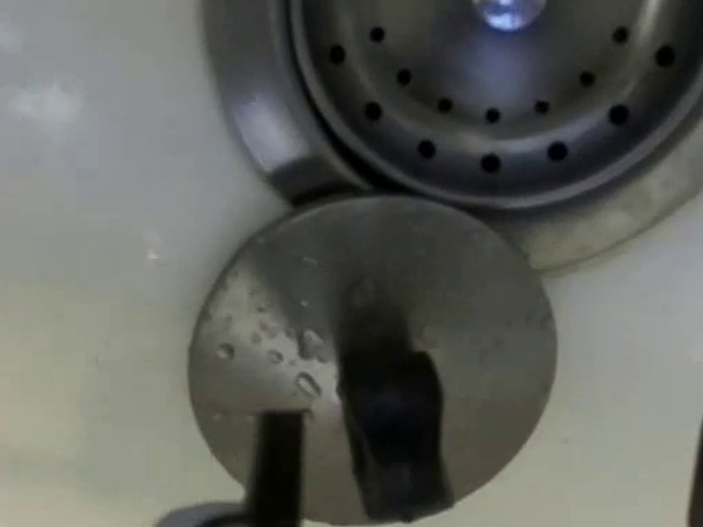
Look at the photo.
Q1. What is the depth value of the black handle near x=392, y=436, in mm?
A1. 179 mm

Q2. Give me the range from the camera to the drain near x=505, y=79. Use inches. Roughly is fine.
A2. 8 in

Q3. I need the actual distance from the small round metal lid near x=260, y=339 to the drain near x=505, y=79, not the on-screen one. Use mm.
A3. 68 mm

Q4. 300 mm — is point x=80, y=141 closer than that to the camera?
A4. yes

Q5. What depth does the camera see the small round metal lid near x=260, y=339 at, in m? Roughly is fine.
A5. 0.20 m

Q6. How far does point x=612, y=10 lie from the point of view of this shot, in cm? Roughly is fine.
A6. 20 cm

